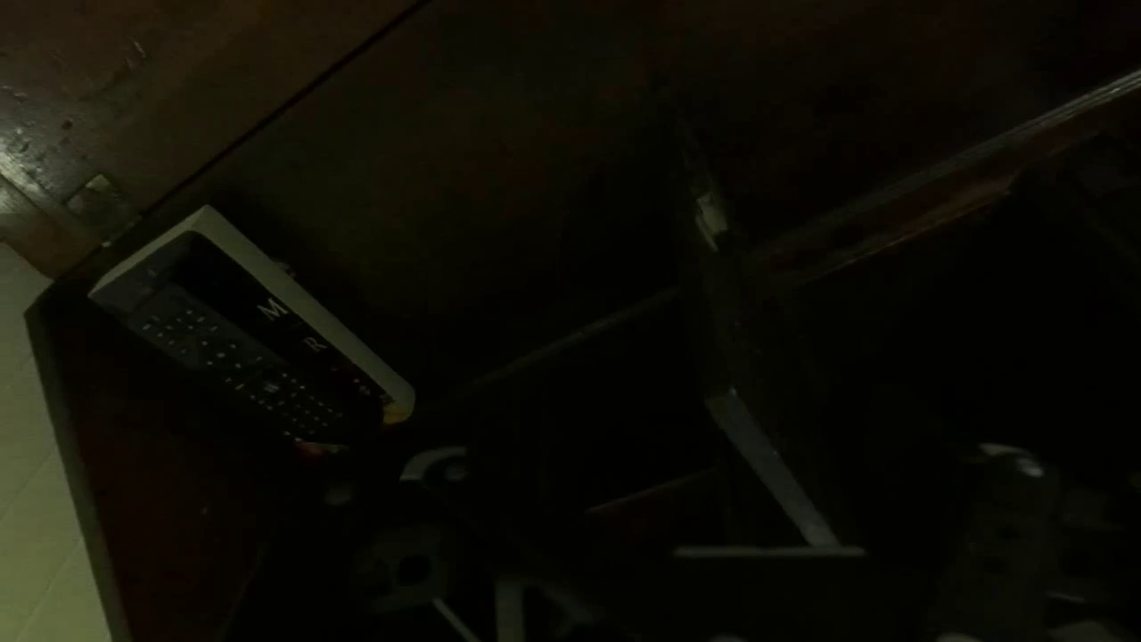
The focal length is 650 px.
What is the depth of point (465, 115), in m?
0.360
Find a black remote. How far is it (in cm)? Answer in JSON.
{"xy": [242, 357], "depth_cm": 41.4}
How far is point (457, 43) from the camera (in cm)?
33.3
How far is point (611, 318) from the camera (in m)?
0.449
